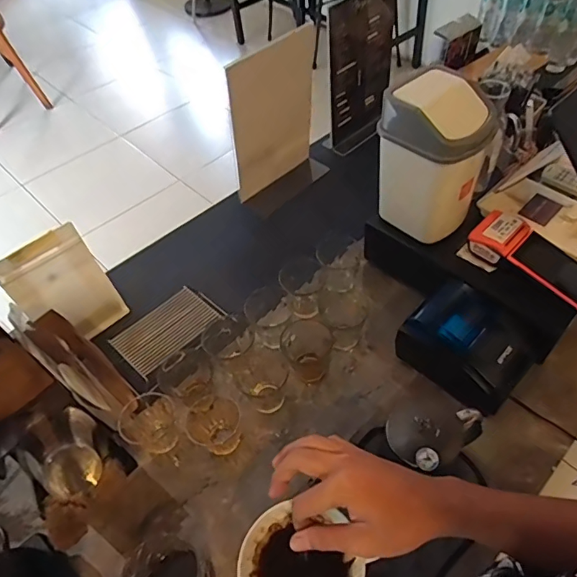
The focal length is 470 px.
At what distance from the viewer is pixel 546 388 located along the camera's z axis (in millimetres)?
684

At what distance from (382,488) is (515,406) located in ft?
1.274

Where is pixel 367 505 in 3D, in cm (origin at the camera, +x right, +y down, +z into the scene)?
(6.4, 17.8, 37.5)

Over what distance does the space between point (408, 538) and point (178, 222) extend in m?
2.410

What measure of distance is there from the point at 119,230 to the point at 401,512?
8.210 ft

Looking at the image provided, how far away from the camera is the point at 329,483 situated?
390mm

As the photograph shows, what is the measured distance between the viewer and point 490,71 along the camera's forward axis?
0.873 meters

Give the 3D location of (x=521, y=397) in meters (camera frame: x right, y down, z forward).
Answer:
(0.350, 0.164, 0.678)

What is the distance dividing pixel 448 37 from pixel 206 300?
31.94 inches

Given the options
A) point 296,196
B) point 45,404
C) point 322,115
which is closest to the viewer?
point 45,404

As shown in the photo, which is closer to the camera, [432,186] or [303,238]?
[432,186]

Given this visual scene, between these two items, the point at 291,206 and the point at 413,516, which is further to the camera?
the point at 291,206

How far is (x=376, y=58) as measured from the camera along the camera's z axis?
104.5cm

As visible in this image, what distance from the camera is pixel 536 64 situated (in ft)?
3.487

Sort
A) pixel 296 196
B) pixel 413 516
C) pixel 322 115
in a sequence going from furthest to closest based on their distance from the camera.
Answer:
pixel 296 196, pixel 322 115, pixel 413 516

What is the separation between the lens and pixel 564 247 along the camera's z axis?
713 millimetres

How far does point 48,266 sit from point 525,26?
1.302 meters

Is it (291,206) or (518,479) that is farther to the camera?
(291,206)

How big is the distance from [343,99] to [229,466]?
2.594 feet

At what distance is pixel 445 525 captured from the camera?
0.374 meters

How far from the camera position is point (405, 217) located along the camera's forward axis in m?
0.764

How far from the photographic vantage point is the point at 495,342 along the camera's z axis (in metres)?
0.699

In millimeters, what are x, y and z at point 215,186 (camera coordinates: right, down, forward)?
(-349, -491, 2367)
